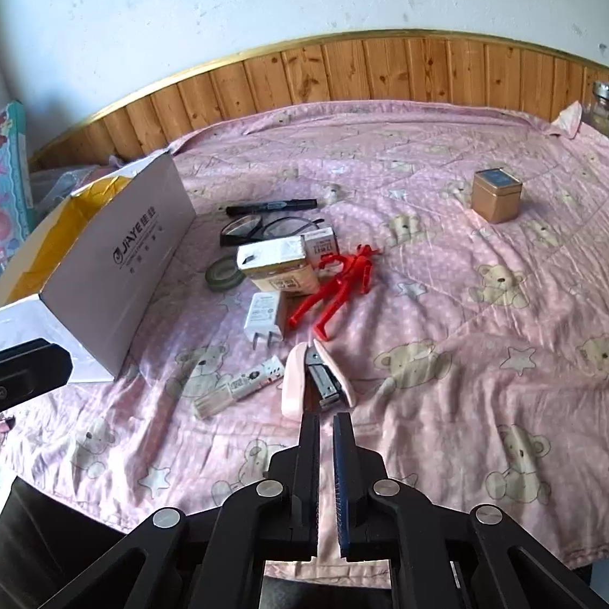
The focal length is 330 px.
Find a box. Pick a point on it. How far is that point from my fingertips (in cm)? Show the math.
Where the fingertips would meet: pixel (323, 427), depth ~ 12.9 cm
Box: pixel (275, 264), depth ~ 24.7 cm
Forward = object depth - fingertip depth = 24.7 - 12.9 = 11.8 cm
Right of the fingertips ~ -3.5 cm
Down from the fingertips ~ -9.1 cm
Total distance = sqrt(forward**2 + right**2 + down**2) = sqrt(11.8**2 + (-3.5)**2 + (-9.1)**2) = 15.3 cm
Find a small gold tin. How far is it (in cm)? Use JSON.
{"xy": [497, 191], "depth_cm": 30.8}
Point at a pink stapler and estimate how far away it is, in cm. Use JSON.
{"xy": [314, 361], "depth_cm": 23.7}
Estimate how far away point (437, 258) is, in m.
0.31
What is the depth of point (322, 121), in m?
0.65
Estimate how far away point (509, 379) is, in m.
0.21
